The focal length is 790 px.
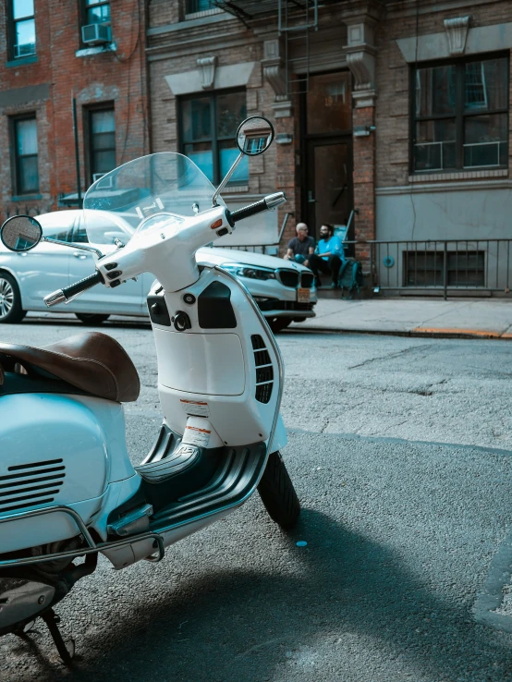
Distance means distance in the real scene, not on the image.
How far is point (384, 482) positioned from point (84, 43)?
719 inches

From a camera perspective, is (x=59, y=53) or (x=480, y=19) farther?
(x=59, y=53)

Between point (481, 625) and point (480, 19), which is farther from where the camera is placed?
point (480, 19)

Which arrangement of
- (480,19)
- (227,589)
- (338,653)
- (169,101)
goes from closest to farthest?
(338,653) → (227,589) → (480,19) → (169,101)

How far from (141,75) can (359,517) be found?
1714cm

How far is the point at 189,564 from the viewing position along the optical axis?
3471 mm

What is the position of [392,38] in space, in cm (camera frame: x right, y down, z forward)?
(278, -617, 1603)

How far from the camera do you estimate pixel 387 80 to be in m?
16.1

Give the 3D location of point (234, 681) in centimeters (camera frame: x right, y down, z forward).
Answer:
(-7, 110, 254)

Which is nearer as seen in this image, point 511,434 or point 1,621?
point 1,621

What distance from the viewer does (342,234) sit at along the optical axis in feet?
55.8

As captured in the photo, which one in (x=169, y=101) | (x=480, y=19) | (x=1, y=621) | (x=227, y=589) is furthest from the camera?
(x=169, y=101)

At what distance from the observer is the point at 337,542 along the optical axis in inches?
143

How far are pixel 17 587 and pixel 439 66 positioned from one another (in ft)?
51.3

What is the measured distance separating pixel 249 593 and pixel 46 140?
64.8 feet

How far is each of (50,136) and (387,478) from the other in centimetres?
1865

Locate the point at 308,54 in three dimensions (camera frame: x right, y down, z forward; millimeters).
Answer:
(1087, -5952, 16375)

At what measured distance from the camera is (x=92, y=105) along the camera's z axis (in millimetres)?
20203

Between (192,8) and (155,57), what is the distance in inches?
56.0

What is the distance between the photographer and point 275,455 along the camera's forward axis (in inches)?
140

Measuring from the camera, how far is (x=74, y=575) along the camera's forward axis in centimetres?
255

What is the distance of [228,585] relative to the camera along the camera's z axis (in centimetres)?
325

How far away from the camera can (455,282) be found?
636 inches
